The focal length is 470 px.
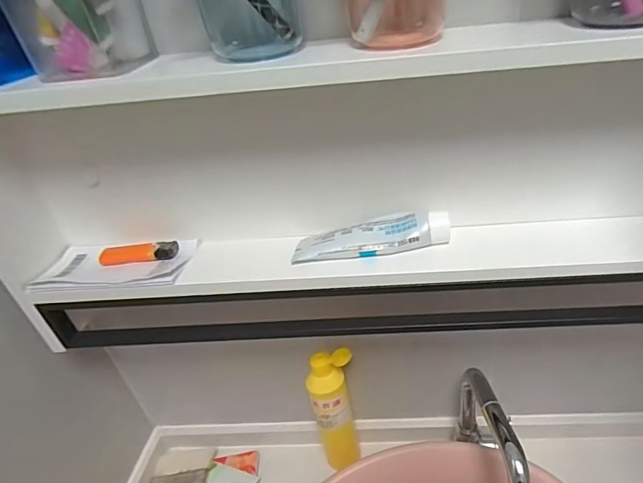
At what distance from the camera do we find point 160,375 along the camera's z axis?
0.784 m

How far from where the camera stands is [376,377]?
33.87 inches

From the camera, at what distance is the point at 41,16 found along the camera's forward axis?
426 millimetres

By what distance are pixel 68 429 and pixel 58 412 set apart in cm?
3.0

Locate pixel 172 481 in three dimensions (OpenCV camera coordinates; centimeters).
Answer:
(-22.9, 38.1, 73.8)

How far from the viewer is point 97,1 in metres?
0.416

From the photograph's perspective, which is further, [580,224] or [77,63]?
[580,224]

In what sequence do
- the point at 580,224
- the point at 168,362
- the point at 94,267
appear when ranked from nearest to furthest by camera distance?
the point at 580,224
the point at 94,267
the point at 168,362

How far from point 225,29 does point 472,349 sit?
643 millimetres

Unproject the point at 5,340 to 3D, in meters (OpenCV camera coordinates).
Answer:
(-0.347, 0.116, 0.570)

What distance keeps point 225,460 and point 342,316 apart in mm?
320

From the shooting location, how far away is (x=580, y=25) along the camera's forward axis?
380 mm

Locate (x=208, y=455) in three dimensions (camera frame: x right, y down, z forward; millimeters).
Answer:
(-184, 361, 782)

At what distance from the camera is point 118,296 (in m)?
0.510

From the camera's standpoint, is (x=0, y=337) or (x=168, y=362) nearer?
(x=0, y=337)

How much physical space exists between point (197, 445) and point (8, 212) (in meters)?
0.472

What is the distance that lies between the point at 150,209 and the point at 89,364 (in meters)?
0.247

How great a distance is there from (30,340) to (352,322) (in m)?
0.397

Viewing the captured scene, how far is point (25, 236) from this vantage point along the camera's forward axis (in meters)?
0.556

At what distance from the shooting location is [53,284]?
0.530 meters

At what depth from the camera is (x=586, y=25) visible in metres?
0.375

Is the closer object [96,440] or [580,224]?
[580,224]

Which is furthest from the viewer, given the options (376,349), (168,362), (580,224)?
(376,349)
